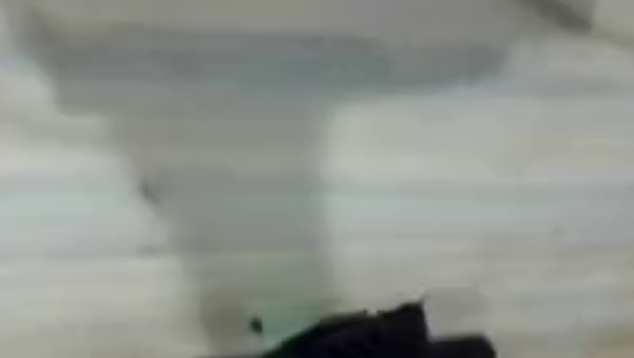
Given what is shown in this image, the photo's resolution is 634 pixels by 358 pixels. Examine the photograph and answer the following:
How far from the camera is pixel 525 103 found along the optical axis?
34.6 cm

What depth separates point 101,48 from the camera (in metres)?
0.292

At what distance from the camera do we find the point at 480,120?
34.4cm

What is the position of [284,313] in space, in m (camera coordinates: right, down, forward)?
(-0.013, 0.058, 0.373)

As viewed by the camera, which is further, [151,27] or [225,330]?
[225,330]

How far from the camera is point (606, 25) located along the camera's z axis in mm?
336

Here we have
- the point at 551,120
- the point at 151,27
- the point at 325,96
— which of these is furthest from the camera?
the point at 551,120

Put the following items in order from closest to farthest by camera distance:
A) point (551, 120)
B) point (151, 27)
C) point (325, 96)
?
point (151, 27) < point (325, 96) < point (551, 120)

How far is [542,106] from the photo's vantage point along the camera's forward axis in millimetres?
348

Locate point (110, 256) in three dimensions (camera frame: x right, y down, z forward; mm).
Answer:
(-76, 29, 334)

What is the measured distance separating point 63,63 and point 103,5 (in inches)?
0.90

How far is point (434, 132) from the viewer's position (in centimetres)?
34.2

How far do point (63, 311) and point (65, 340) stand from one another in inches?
0.57

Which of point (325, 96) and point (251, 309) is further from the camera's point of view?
point (251, 309)

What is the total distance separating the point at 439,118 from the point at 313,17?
67 millimetres

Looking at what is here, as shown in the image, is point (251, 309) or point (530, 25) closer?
point (530, 25)

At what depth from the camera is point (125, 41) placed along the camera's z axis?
0.962ft

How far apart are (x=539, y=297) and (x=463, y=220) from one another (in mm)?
72

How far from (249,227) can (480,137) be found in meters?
0.099

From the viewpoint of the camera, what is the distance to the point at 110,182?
12.51 inches

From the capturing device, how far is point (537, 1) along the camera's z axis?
32.3cm

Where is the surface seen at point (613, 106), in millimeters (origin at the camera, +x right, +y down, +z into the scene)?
(125, -31, 358)
